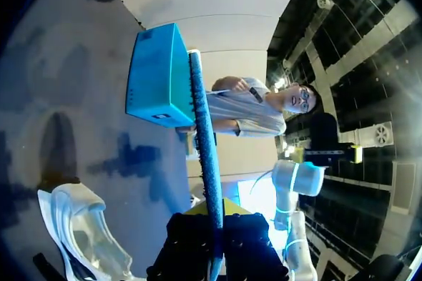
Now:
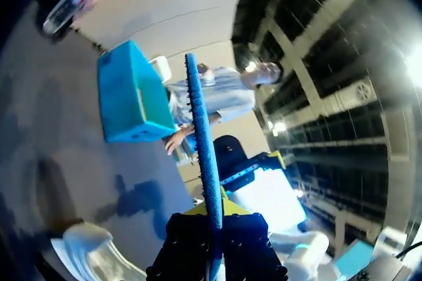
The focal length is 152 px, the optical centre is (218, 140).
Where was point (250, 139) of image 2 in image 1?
[263, 154]
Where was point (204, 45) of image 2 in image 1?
[241, 50]
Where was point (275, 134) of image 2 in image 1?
[287, 155]
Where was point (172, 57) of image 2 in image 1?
[205, 53]
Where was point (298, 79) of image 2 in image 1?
[323, 106]
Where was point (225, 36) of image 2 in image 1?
[262, 46]
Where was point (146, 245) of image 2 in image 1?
[133, 226]
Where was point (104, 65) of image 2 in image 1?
[142, 40]
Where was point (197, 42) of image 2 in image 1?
[234, 45]
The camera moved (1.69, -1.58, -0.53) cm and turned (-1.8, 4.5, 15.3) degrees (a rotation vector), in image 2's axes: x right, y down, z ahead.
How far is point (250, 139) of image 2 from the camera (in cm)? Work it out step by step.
Match in image 1: (263, 154)
Lens distortion: small
Without the rotation = (263, 154) rotated by (1.8, -4.5, -15.3) degrees = (252, 138)
Shift in x = 252 − 250 = 2 px, too small to triangulate
Depth ≈ 242.4 cm
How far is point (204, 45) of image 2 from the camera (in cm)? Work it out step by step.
Match in image 1: (241, 50)
Lens distortion: too large to triangulate
Depth ≈ 213.5 cm
